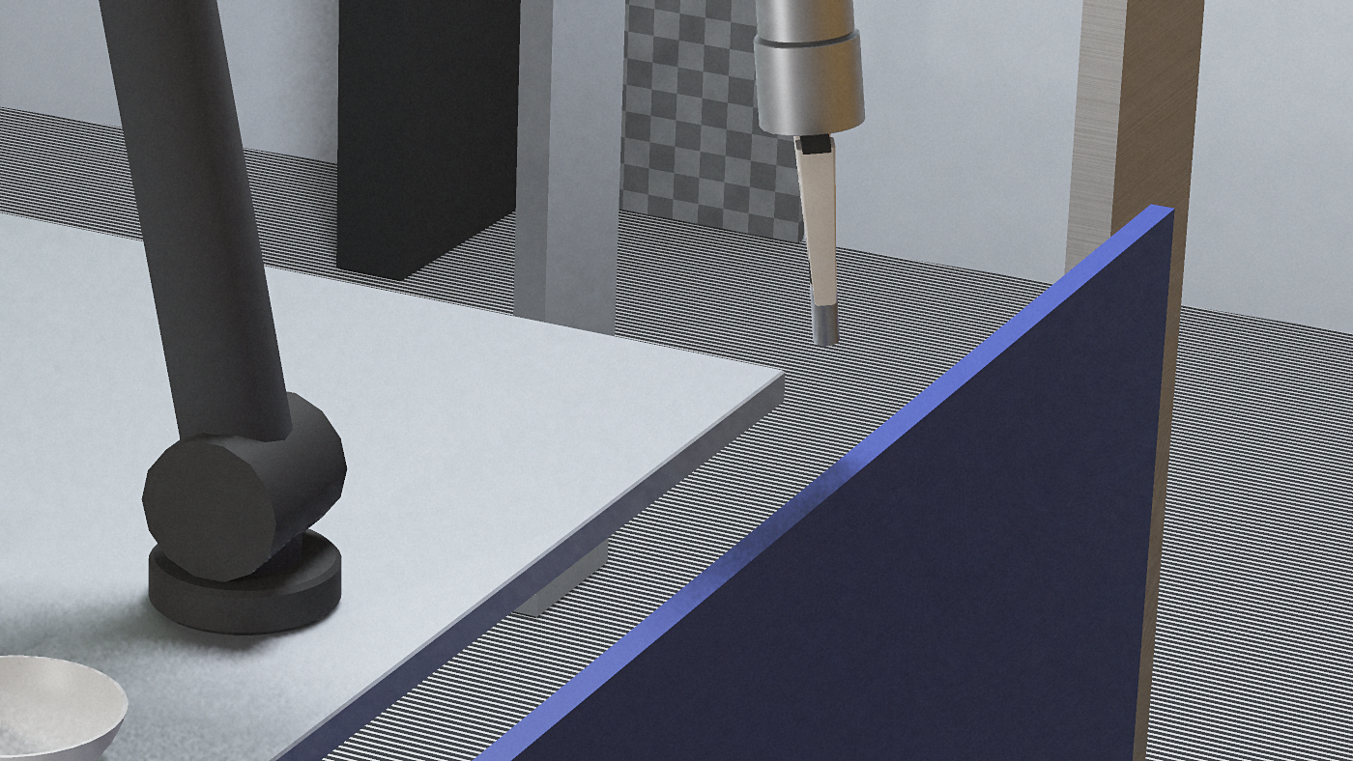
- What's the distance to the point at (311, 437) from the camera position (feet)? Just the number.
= 11.3
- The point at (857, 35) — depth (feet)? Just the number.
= 10.4
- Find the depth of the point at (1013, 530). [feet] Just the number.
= 11.7
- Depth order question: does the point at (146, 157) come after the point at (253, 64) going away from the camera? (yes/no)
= No.
